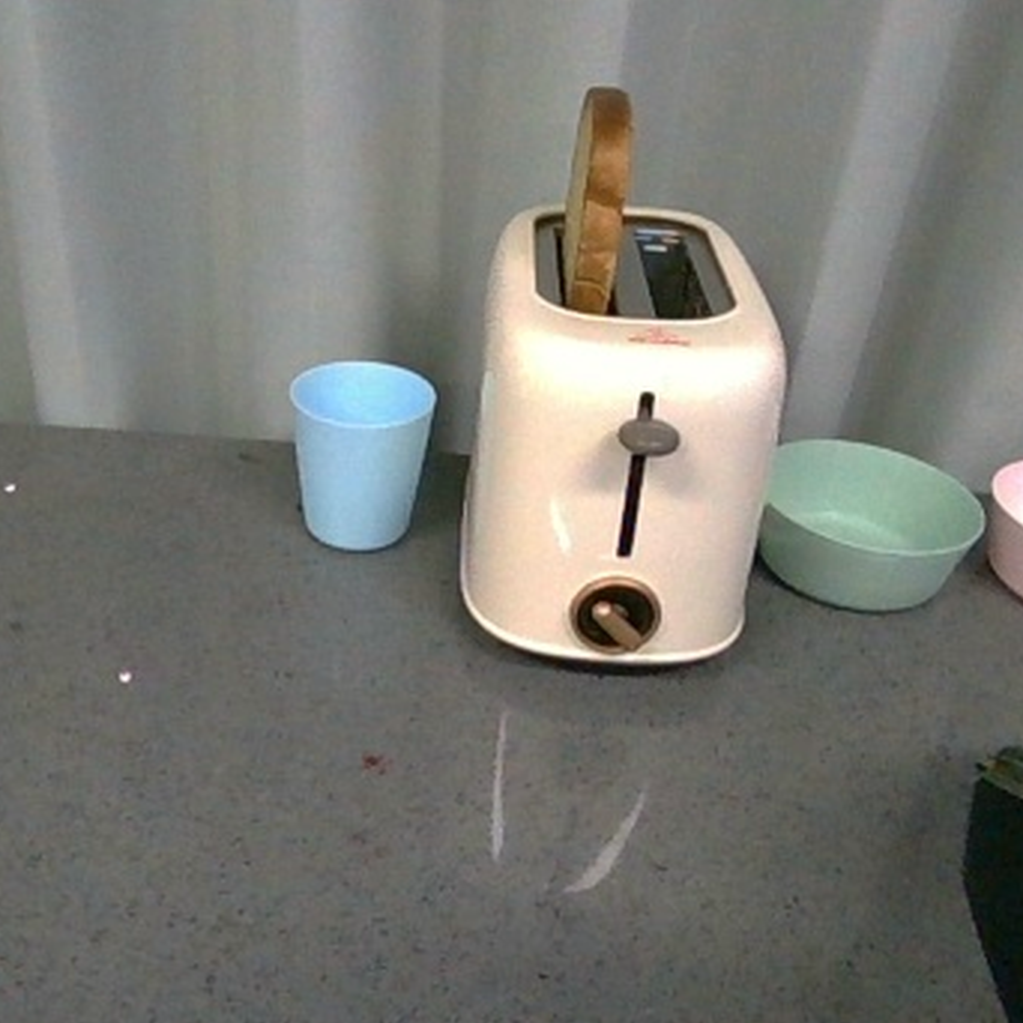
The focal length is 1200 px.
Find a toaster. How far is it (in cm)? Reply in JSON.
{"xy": [632, 420], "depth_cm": 47.9}
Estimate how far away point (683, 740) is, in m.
0.530
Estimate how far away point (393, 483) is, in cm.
63.3
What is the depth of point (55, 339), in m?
0.730
